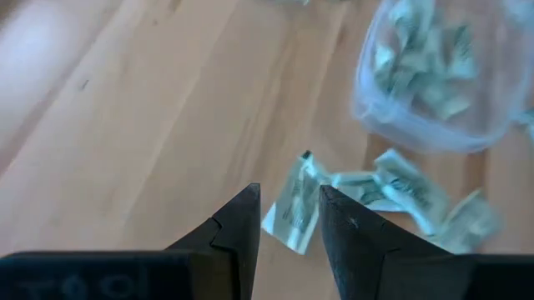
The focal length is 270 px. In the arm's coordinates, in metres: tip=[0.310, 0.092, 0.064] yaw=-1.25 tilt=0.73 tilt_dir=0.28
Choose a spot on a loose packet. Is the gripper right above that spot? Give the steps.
Loose packet: pixel (294, 204)
Where the gripper would land: (282, 221)
Error right in the picture ~ 0.008 m
Error up in the picture ~ 0.011 m
Picture right, in the arm's axes = (cos(yaw), sin(yaw)) = (cos(-1.25), sin(-1.25)) = (0.315, -0.949)
Picture up, in the arm's axes = (-sin(yaw), cos(yaw)) = (0.949, 0.315)
Move = error right * picture right + error up * picture up = 0.008 * (0.315, -0.949) + 0.011 * (0.949, 0.315) = (0.013, -0.004) m
Target = tip + move = (0.310, 0.092) + (0.013, -0.004) = (0.323, 0.088) m
Distance to move = sqrt(0.013**2 + (-0.004)**2) = 0.014 m
Lined up (within 0.02 m)? 0.014 < 0.02, so yes
